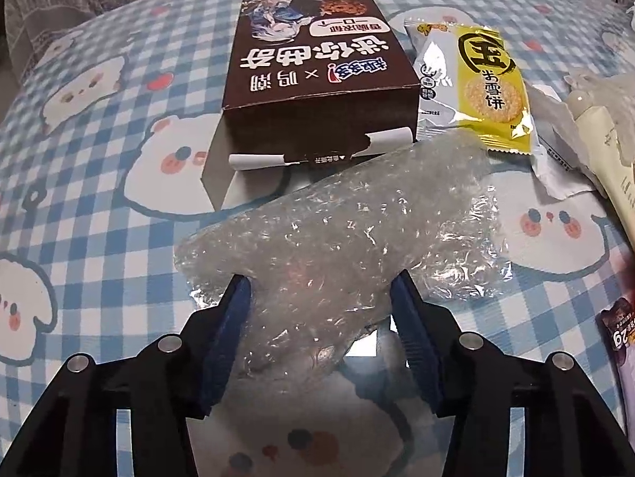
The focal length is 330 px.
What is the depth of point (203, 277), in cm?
12.7
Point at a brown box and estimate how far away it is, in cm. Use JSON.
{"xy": [323, 83], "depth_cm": 14.0}
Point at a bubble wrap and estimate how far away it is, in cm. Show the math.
Position in the image: (320, 253)
Edge pixels: (319, 181), (378, 321)
Span in pixels = sqrt((378 - 319)**2 + (321 - 181)**2) = 152 px
Physical span ~ 6.1 cm
Distance = focal length * physical span / span in pixels = 330 * 6.1 / 152 = 13.2 cm
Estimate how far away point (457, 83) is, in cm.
18.0
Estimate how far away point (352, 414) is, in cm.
11.1
